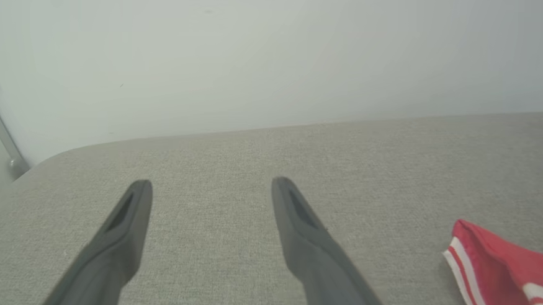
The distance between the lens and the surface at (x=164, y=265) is 23 cm.
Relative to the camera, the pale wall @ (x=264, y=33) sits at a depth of 57 cm.
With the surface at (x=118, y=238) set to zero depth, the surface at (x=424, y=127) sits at 36 cm.
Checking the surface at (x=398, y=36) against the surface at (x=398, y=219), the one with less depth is the surface at (x=398, y=219).
